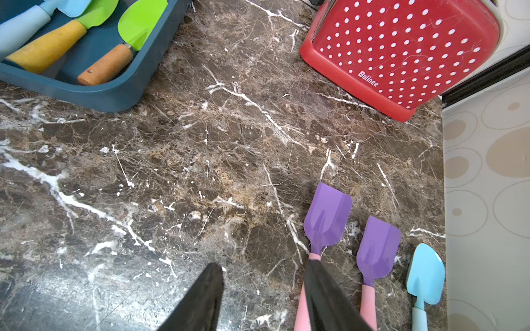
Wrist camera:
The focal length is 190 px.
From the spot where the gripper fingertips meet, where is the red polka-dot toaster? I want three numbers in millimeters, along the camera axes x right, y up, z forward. (217, 225, 210)
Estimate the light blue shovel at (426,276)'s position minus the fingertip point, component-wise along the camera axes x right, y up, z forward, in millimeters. (277, -128, 222)
